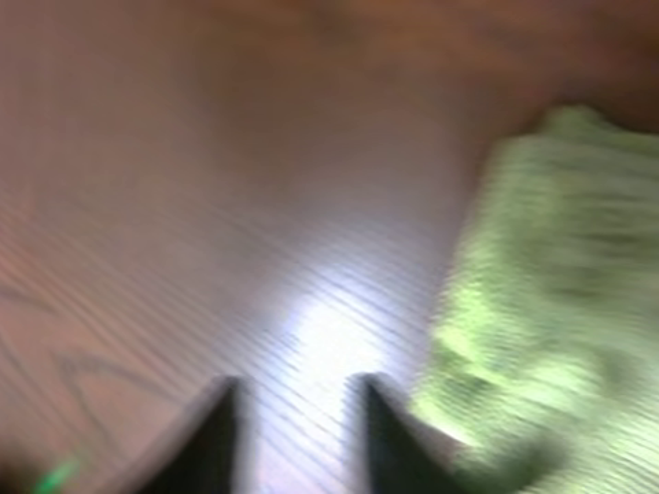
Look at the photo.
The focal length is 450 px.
Prompt: Okay, how far behind the spot at pixel [260, 129] does the spot at pixel [246, 361] sit?
[A] 3.2 cm [B] 5.2 cm [C] 1.9 cm [D] 1.2 cm
Response: A

Prompt: Okay, how far behind the spot at pixel [532, 346] does the spot at pixel [286, 306] sit?
[A] 2.0 cm [B] 3.2 cm
Response: B

Prompt: Okay, how far behind the spot at pixel [374, 184] does the spot at pixel [50, 140] sit?
[A] 3.3 cm [B] 5.3 cm [C] 2.1 cm
Response: B

